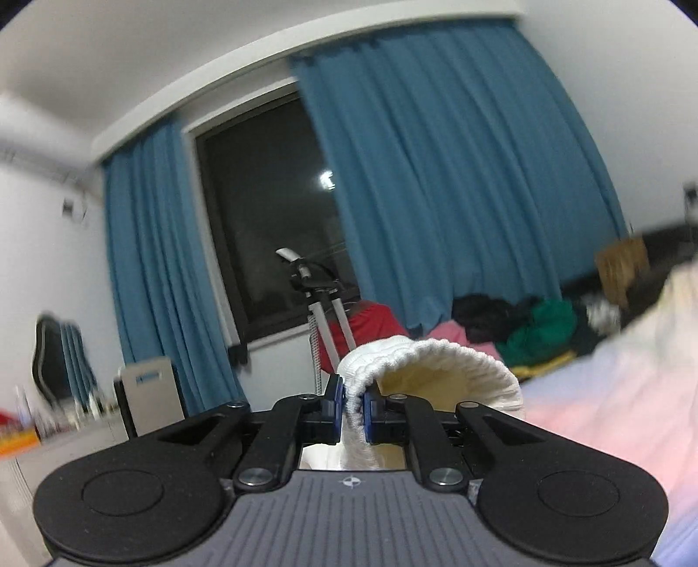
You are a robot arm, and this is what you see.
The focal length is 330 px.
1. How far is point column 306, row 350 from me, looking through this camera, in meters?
Looks like 1.805 m.
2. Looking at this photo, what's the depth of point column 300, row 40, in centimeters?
Looks like 159.9 cm.
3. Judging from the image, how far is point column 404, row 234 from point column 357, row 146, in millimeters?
roughly 548 mm
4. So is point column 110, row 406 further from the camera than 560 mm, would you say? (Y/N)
Y.
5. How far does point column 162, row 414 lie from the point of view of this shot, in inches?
Approximately 47.6 in.
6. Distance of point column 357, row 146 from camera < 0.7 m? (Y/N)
N.
